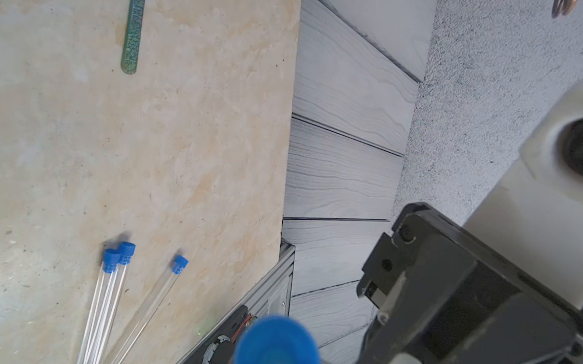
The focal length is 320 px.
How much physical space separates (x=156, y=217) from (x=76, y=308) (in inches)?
4.56

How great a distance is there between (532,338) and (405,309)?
0.129 feet

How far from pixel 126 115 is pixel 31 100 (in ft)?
0.273

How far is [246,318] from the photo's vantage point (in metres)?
0.632

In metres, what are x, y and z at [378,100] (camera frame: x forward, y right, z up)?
(0.630, 0.161, 0.144)

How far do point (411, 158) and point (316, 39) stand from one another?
281mm

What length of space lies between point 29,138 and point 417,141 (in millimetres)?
584

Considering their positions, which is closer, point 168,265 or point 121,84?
point 121,84

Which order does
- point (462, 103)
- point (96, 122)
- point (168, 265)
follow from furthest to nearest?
1. point (462, 103)
2. point (168, 265)
3. point (96, 122)

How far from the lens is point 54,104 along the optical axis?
0.794 feet

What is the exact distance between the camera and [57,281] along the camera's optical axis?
278mm

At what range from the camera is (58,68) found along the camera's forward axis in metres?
0.239

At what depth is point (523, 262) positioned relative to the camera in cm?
14.0

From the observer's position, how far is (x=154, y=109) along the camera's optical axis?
0.331 m

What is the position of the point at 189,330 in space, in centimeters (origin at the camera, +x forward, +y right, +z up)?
(49.0, -16.0, -21.5)

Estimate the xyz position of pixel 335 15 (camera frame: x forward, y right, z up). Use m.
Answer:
(0.610, 0.079, 0.290)

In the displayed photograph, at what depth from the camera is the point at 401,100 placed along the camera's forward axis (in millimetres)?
613

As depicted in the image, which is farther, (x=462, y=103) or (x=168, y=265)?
(x=462, y=103)

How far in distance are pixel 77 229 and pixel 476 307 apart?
1.014 ft

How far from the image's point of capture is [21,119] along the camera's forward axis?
0.732ft

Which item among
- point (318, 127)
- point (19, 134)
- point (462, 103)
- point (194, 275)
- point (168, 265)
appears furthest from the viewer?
point (318, 127)

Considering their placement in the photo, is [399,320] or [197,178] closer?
[399,320]

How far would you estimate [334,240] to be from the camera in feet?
2.506
